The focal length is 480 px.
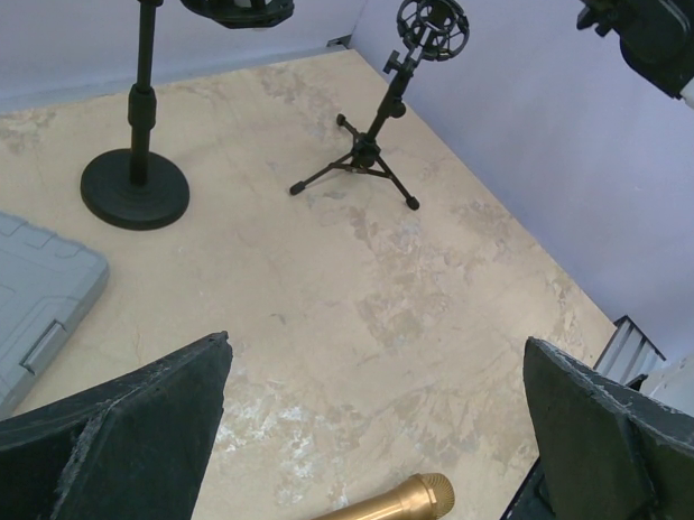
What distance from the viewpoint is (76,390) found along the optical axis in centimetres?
45.1

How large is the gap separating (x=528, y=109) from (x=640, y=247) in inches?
11.29

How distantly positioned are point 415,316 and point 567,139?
38.8 cm

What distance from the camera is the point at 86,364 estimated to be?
0.465 metres

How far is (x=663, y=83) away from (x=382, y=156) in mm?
493

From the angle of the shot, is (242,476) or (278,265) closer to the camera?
(242,476)

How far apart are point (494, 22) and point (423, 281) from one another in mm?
433

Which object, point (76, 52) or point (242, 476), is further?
point (76, 52)

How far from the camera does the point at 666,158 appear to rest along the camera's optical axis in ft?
2.105

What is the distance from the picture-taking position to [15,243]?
45.4 centimetres

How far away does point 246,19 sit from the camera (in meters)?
0.368

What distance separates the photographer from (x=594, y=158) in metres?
0.715

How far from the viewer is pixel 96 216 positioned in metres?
0.548

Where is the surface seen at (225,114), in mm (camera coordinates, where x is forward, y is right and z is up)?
(703, -167, 204)

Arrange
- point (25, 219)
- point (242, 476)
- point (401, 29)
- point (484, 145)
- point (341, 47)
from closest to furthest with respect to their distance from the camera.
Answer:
point (242, 476) < point (25, 219) < point (401, 29) < point (484, 145) < point (341, 47)

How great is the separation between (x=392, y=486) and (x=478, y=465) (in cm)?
11.5

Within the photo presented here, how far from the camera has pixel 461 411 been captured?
0.577 m

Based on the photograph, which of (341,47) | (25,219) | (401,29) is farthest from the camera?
(341,47)

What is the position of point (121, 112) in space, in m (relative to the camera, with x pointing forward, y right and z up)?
(0.637, -0.278, 0.184)

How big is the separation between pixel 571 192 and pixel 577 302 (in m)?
0.185

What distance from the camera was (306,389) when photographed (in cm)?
52.4

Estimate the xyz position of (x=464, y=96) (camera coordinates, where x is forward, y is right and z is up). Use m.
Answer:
(0.832, 0.209, 0.287)

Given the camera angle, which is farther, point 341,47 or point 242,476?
point 341,47
